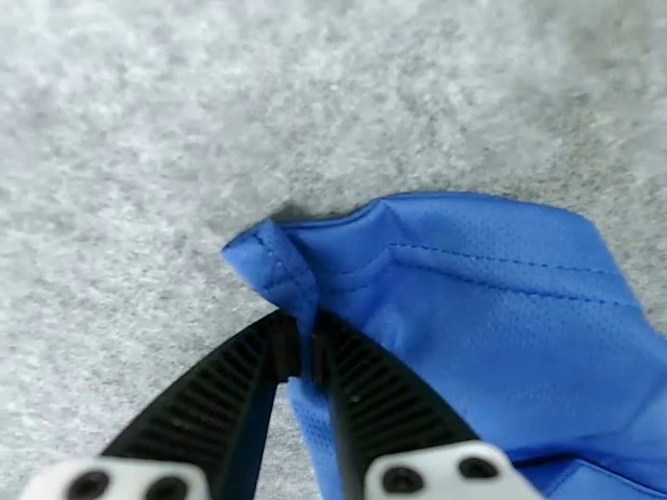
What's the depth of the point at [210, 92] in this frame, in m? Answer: Somewhere near 0.102 m.
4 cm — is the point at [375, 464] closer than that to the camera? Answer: No.
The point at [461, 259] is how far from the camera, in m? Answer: 0.128 m, roughly.
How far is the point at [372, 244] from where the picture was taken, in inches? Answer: Approximately 4.9 in.
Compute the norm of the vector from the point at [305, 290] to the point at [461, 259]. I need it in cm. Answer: Estimated: 4.3 cm.
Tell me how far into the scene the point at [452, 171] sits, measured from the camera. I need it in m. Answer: Somewhere near 0.118 m.
